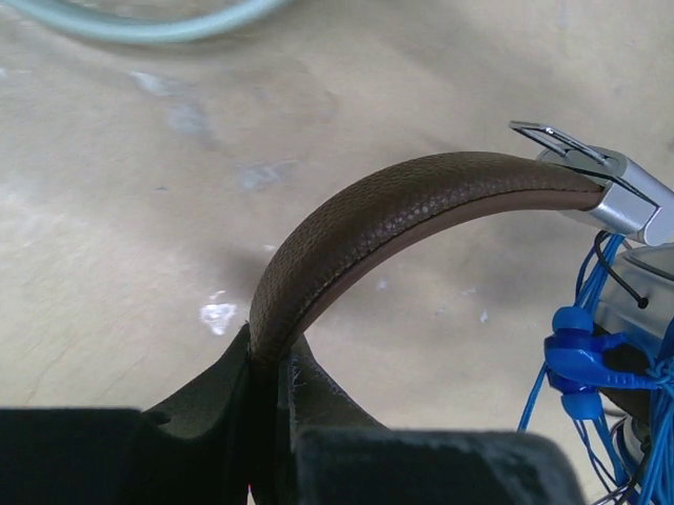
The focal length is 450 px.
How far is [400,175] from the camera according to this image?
10.9 cm

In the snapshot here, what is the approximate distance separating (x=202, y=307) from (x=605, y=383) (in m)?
0.160

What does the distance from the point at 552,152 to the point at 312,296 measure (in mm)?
80

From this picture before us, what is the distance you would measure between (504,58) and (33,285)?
234 mm

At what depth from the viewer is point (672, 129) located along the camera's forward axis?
26.4 centimetres

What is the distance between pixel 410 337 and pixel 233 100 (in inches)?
6.12

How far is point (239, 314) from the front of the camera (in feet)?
0.712

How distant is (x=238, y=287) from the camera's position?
0.212 m

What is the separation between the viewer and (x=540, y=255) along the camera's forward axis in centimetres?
26.5

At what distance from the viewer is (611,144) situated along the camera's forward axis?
254mm

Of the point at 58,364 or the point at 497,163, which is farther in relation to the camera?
the point at 58,364

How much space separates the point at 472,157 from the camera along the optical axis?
0.112m

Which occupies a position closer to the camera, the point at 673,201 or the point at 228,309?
the point at 673,201

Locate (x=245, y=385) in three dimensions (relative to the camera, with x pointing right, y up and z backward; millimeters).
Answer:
(-19, -28, -93)

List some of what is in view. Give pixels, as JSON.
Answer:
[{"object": "blue cable", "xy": [658, 368]}]

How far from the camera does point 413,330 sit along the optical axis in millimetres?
254

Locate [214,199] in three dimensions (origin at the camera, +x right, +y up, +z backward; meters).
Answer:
(-0.054, 0.023, -0.194)
